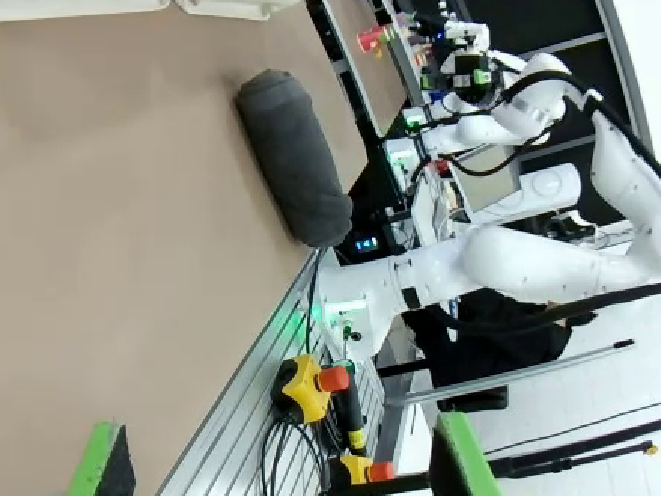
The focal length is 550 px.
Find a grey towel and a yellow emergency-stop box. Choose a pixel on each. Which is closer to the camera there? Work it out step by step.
Grey towel: at (292, 177), depth ≈ 59.6 cm
Yellow emergency-stop box: at (312, 385), depth ≈ 79.9 cm
Compare the depths: 59.6 < 79.9
Closer: grey towel
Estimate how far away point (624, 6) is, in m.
3.173
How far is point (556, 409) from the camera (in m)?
2.650
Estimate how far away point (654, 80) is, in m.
3.263
